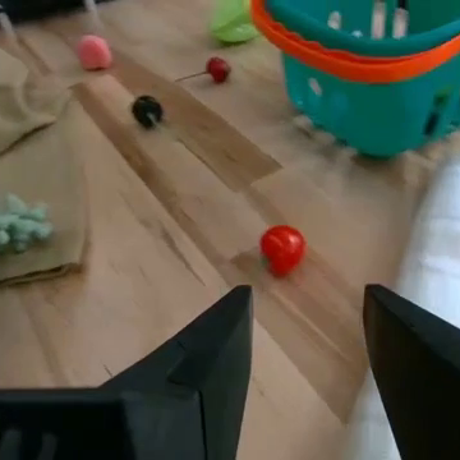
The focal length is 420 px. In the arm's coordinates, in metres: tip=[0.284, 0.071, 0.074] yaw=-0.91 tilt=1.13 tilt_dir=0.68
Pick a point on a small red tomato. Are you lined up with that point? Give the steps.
Small red tomato: at (283, 249)
Spot straight below the gripper: (311, 425)
Gap right in the image ≈ -0.010 m
Gap up in the image ≈ 0.084 m
Image right, in the arm's axes = (cos(yaw), sin(yaw)) = (cos(-0.91), sin(-0.91)) = (0.614, -0.790)
Image up, in the arm's axes = (-sin(yaw), cos(yaw)) = (0.790, 0.614)
Move = gap right × image right + gap up × image up = -0.010 × (0.614, -0.790) + 0.084 × (0.790, 0.614) = (0.060, 0.059) m
Goal = tip + move = (0.284, 0.071) + (0.060, 0.059) = (0.344, 0.130) m
Distance to move = √(0.060² + 0.059²) = 0.084 m
Lined up (within 0.02 m)? 0.084 ≥ 0.02, so no
